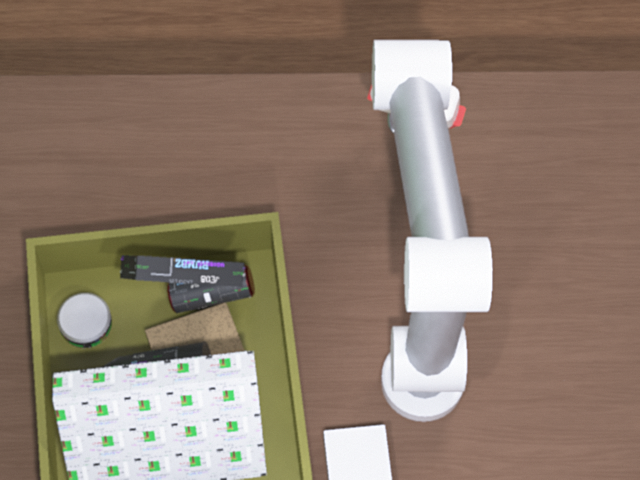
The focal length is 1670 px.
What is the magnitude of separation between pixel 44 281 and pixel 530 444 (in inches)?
32.56

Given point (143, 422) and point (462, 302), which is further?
point (143, 422)

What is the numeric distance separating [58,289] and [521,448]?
79.0 centimetres

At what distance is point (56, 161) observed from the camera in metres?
2.825

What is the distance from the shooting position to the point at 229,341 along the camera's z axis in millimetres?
2660

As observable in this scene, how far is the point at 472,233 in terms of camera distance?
9.145 feet

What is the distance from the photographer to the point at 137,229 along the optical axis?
2.648 m

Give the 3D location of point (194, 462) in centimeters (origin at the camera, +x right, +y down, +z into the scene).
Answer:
(-18.7, 33.2, 249.5)

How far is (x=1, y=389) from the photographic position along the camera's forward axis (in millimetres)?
2664

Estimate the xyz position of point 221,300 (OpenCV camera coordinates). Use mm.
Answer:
(-157, 96, 2667)

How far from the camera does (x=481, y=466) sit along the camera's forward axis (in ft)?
8.625

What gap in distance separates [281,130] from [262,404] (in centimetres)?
49.1

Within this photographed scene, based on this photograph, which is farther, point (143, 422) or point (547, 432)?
point (547, 432)

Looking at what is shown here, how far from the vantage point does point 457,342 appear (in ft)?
8.075

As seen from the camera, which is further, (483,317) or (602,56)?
(602,56)

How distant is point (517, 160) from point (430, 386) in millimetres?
493

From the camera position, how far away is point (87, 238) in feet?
8.661
